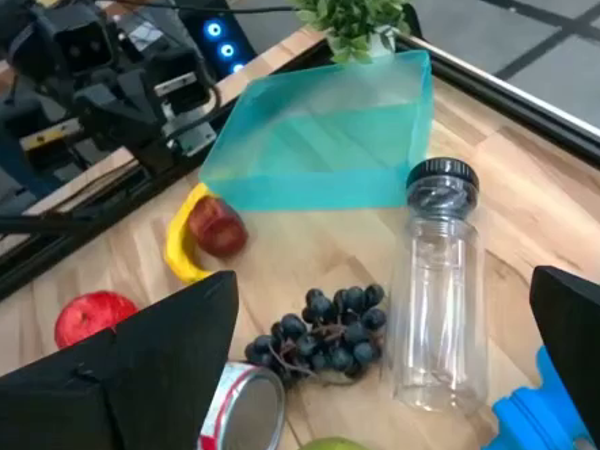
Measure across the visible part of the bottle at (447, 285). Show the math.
Actual span ~ 7.2 cm
Endpoints: (392, 285), (482, 285)
Span in pixels = 482 - 392 = 90 px
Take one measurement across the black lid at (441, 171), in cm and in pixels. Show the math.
Actual span ~ 5.8 cm
Endpoints: (411, 171), (476, 173)
Span in pixels = sqrt((476 - 411)**2 + (173 - 171)**2) = 65 px
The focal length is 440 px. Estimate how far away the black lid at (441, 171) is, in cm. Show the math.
Distance = focal length * actual span / span in pixels = 440 * 5.8 / 65 = 39.3 cm
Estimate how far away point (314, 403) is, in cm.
37.1
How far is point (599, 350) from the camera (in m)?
0.082
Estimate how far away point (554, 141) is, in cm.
44.5
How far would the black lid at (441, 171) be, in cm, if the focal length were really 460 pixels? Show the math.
Distance = focal length * actual span / span in pixels = 460 * 5.8 / 65 = 41.0 cm
